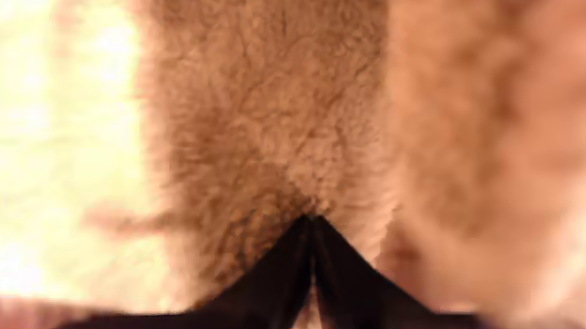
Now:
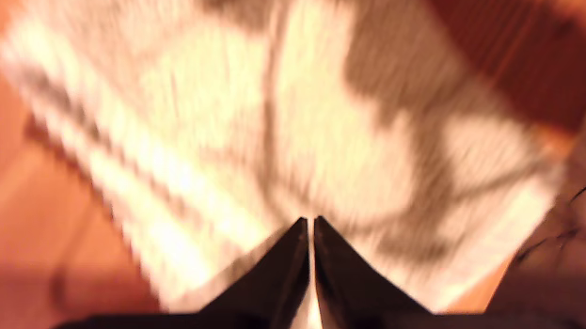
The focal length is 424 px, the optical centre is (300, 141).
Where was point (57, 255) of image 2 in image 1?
out of view
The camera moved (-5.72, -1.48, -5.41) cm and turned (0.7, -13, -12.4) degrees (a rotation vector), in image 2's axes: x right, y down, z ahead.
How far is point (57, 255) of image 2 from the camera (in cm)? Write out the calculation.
Match in image 1: out of view, so can't triangulate
Estimated depth ≈ 14.5 cm
